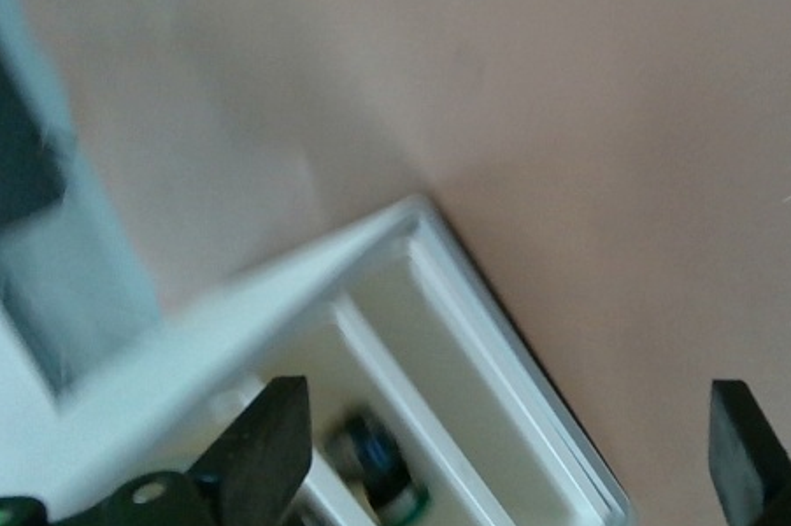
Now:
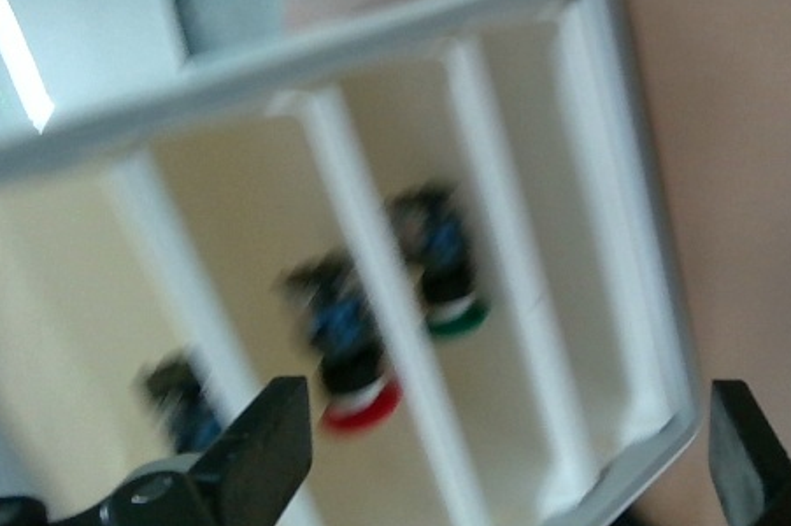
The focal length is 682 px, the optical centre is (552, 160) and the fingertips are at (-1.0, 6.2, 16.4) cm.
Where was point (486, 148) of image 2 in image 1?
[383, 372]
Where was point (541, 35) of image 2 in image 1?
[398, 269]
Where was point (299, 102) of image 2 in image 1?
[232, 401]
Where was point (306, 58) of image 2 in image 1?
[229, 368]
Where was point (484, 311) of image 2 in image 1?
[428, 495]
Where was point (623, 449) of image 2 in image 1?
out of view
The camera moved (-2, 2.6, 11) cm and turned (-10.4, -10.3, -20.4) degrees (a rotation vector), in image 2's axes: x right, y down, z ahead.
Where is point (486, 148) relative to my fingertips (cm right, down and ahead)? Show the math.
In image 1: (383, 372)
Lens distortion: small
With the camera's turn undone = (383, 372) rotated by (10.4, 10.3, 20.4) degrees = (472, 194)
Disparity in y = 194 - 148 = 46 px
Pixels from centre = 194 - 160 = 34 px
Depth = (focal length × move down - pixels from centre × move ahead) / disparity = (682 × 2.6 - 34 × 11) / 46 = (1773.2 - 374) / 46 = 1399.2 / 46 = 30.4 cm
Right of the camera = (x - centre x) × depth / focal length = (486 - 552) × 30.4 / 682 = -2.9 cm
Down from the camera = (y - centre y) × depth / focal length = (148 - 160) × 30.4 / 682 = -0.5 cm
Offset = (right, down, depth) - fingertips = (-2.9, -0.5, 30.4) - (-1.0, 6.2, 16.4) = (-1.9, -6.7, 14.0) cm
Would closing now pinch that exact spot? no
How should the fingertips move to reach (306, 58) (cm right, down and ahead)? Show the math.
In image 1: (229, 368)
Lens distortion: small
With the camera's turn undone = (229, 368) rotated by (10.4, 10.3, 20.4) degrees = (347, 139)
Disparity in y = 139 - 58 = 81 px
Pixels from centre = 139 - 160 = -21 px
Depth = (focal length × move down - pixels from centre × move ahead) / disparity = (682 × 2.6 - (-21) × 11) / 81 = (1773.2 - (-231)) / 81 = 2004.2 / 81 = 24.7 cm
Right of the camera = (x - centre x) × depth / focal length = (306 - 552) × 24.7 / 682 = -8.9 cm
Down from the camera = (y - centre y) × depth / focal length = (58 - 160) × 24.7 / 682 = -3.7 cm
Offset = (right, down, depth) - fingertips = (-8.9, -3.7, 24.7) - (-1.0, 6.2, 16.4) = (-7.9, -9.9, 8.3) cm
Would closing now pinch that exact spot? no
